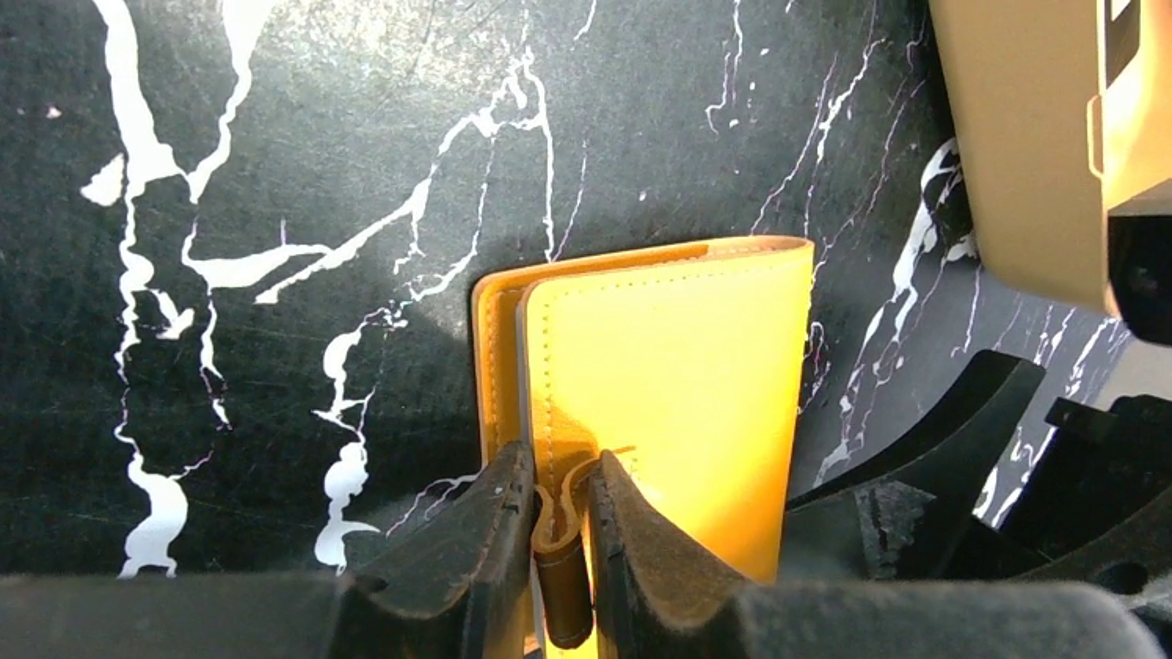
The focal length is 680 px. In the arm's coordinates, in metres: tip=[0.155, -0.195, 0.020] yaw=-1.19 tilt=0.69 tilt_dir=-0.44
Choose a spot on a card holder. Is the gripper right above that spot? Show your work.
Card holder: at (640, 344)
Where the gripper would land: (555, 463)
Error right in the image ≈ 0.018 m
Error up in the image ≈ 0.026 m
Image right, in the arm's axes = (cos(yaw), sin(yaw)) = (cos(-1.19), sin(-1.19)) = (0.372, -0.928)
Image up, in the arm's axes = (-sin(yaw), cos(yaw)) = (0.928, 0.372)
Move = error right × image right + error up × image up = 0.018 × (0.372, -0.928) + 0.026 × (0.928, 0.372) = (0.031, -0.007) m
Goal = tip + move = (0.155, -0.195) + (0.031, -0.007) = (0.186, -0.202) m
Length of the move = √(0.031² + (-0.007)²) = 0.032 m
Lined up (within 0.02 m)? 0.032 ≥ 0.02, so no
